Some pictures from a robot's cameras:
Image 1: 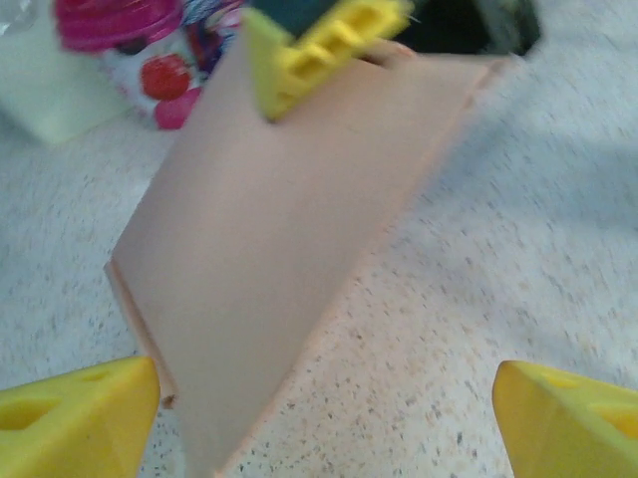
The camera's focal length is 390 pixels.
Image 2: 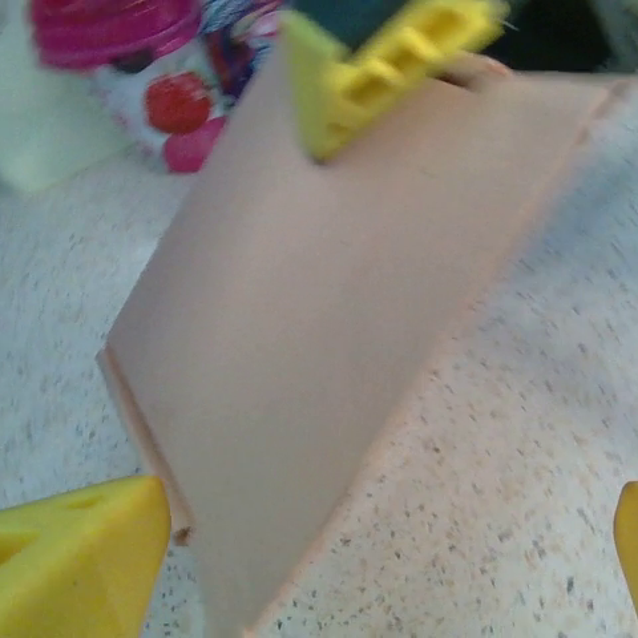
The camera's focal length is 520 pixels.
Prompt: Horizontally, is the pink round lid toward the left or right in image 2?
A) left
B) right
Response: A) left

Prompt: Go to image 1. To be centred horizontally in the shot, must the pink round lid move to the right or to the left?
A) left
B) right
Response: B) right

